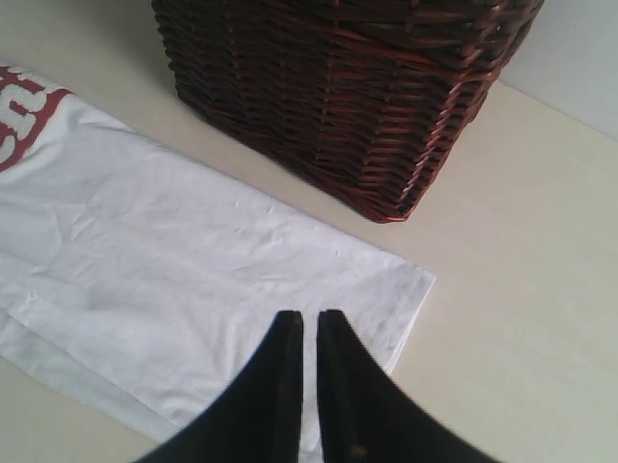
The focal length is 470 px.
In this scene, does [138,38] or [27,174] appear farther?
[138,38]

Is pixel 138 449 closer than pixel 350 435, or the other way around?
pixel 350 435

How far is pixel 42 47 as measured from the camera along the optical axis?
535mm

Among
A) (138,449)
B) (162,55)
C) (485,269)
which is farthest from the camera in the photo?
(162,55)

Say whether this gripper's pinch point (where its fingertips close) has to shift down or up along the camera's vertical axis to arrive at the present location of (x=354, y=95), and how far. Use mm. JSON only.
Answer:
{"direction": "up", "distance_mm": 117}

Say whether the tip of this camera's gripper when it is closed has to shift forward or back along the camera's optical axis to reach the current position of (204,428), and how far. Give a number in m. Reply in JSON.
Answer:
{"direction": "back", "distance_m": 0.051}

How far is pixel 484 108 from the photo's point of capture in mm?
521

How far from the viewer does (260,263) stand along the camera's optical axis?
1.391 feet

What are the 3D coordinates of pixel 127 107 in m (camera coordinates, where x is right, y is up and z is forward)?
(-0.186, 0.111, 0.502)

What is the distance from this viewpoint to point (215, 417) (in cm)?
7.2

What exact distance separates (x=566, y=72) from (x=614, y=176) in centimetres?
11.6

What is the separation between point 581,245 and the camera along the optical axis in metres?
0.45

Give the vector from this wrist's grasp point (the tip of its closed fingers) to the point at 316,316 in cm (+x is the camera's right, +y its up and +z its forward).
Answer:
(0.8, -5.5, 28.7)

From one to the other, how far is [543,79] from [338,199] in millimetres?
256

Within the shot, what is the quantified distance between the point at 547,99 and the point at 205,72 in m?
0.36

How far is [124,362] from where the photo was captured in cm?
38.3

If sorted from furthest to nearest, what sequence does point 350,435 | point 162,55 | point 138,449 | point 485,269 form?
point 162,55, point 485,269, point 138,449, point 350,435

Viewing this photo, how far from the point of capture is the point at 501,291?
428mm

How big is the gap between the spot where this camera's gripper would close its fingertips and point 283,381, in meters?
0.04

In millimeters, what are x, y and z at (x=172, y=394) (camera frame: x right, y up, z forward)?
(-104, -141, 374)

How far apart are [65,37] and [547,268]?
22.14 inches

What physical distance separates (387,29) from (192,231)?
0.25 metres

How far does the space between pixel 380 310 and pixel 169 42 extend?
1.003 feet

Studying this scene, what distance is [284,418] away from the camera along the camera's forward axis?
72 millimetres

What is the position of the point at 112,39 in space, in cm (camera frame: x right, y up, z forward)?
(-21.9, 19.8, 54.4)

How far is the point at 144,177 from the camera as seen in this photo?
1.510ft

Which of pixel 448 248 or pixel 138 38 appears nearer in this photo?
pixel 448 248
